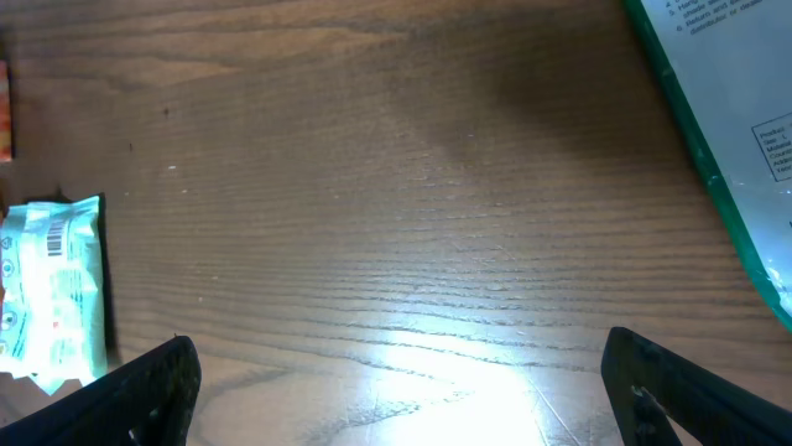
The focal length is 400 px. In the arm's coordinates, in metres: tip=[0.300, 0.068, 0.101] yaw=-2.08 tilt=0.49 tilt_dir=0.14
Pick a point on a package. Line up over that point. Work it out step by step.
Package: pixel (53, 304)
Spot straight below the gripper: (462, 282)
Offset right in the picture: about -0.271 m
Offset up in the picture: about -0.030 m
Picture right, in the arm's axes = (cos(yaw), sin(yaw)) = (cos(-2.08), sin(-2.08)) = (-0.487, -0.873)
Picture up, in the arm's axes = (-sin(yaw), cos(yaw)) = (0.873, -0.487)
Move = offset right * picture right + offset up * picture up = -0.271 * (-0.487, -0.873) + (-0.030) * (0.873, -0.487) = (0.106, 0.251) m
Goal = tip + move = (0.300, 0.068) + (0.106, 0.251) = (0.406, 0.319) m
Length of the move = sqrt(0.106^2 + 0.251^2) = 0.272 m
Lined up to begin with (within 0.02 m)? 0.272 >= 0.02, so no
